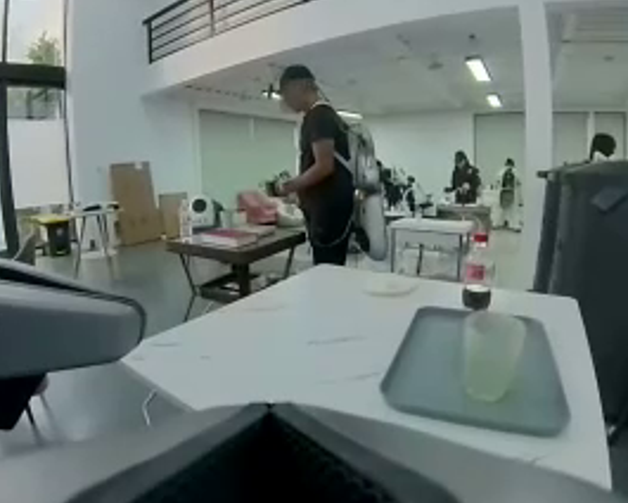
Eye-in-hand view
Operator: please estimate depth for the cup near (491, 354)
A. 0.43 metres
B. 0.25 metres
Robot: A
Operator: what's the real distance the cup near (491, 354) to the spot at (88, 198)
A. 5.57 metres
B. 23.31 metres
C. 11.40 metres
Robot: A
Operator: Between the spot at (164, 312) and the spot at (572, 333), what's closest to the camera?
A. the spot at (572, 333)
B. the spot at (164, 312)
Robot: A
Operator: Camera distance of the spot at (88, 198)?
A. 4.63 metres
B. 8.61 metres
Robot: A
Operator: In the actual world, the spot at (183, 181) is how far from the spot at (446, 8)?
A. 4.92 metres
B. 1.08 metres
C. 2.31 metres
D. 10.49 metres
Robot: A
